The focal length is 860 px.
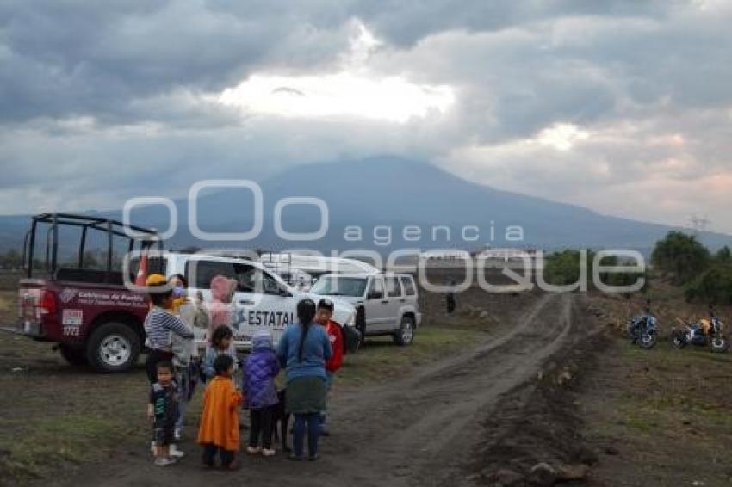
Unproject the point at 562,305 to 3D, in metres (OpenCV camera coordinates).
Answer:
(11.63, 3.64, 50.66)

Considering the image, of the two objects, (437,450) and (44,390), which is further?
(44,390)

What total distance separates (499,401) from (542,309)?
33.6 meters

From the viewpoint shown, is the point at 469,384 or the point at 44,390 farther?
the point at 469,384

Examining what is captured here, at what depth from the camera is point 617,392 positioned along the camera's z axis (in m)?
15.8

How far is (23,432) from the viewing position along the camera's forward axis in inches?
359

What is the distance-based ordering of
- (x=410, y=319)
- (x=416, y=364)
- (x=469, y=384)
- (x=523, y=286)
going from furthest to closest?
(x=523, y=286), (x=410, y=319), (x=416, y=364), (x=469, y=384)

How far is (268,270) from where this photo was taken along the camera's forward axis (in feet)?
53.2

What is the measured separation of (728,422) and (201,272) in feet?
29.9

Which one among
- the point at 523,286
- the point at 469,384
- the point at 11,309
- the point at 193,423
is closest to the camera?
the point at 193,423

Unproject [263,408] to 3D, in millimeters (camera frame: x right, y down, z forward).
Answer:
(-1047, 1691, 8789)

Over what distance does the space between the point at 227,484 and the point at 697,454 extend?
228 inches

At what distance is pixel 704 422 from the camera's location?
13.1 meters

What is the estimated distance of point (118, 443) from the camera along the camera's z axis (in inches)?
356

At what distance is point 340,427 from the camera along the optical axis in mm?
10781

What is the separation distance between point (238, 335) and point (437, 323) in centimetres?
1913

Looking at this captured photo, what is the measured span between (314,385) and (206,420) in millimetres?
1153

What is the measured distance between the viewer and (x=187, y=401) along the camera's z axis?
938 centimetres

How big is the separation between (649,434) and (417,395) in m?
3.98

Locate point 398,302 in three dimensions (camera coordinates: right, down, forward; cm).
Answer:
(83, 152, 2214)

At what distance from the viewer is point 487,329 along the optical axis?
31.5m

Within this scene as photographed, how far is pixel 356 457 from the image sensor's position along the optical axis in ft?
29.7

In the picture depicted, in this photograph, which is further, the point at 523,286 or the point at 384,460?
the point at 523,286
